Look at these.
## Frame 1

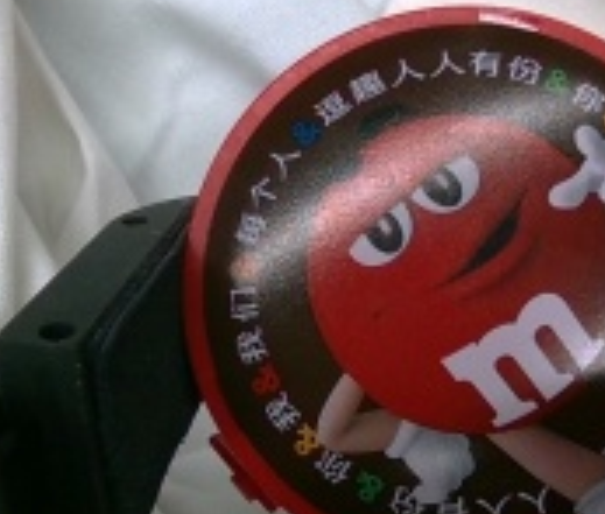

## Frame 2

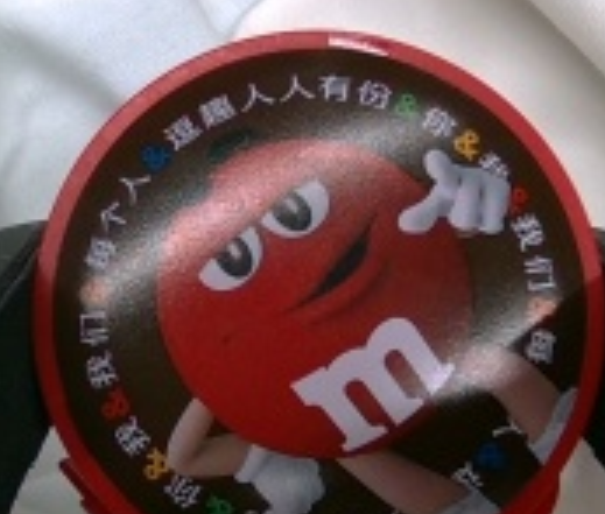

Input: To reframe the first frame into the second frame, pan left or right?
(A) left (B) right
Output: (B)
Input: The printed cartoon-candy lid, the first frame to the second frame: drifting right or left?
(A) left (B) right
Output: (A)
